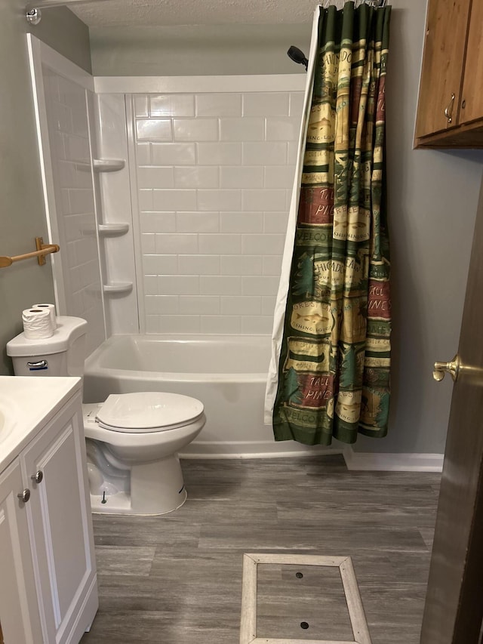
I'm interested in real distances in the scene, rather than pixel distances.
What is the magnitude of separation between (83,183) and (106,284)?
2.18 feet

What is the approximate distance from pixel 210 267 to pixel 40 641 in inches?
89.0

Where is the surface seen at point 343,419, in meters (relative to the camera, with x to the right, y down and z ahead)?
(0.47, 0.44, 2.20)

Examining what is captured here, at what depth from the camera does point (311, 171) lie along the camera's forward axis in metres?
2.00

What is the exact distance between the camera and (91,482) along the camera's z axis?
2227mm

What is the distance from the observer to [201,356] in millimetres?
3172

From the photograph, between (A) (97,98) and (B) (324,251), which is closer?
(B) (324,251)

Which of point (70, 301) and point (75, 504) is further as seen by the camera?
point (70, 301)

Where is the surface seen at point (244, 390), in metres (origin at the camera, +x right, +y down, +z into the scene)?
(0.02, 0.36, 2.52)

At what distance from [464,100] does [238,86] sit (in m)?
1.65

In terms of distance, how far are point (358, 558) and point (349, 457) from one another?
673 mm

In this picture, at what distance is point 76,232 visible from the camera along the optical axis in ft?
8.71

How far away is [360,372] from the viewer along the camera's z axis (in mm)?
2166

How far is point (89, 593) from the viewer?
1521mm

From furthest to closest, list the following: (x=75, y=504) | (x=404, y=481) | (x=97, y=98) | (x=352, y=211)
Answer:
(x=97, y=98), (x=404, y=481), (x=352, y=211), (x=75, y=504)

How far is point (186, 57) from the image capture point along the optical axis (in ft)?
9.29

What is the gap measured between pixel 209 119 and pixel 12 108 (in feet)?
4.10

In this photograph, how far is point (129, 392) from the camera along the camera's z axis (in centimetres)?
252

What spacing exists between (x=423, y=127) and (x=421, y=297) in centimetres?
74

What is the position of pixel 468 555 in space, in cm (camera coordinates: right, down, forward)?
(42, 43, 89)

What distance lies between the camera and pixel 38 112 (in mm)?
2146

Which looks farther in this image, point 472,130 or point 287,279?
point 287,279

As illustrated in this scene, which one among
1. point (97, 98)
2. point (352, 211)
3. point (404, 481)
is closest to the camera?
point (352, 211)
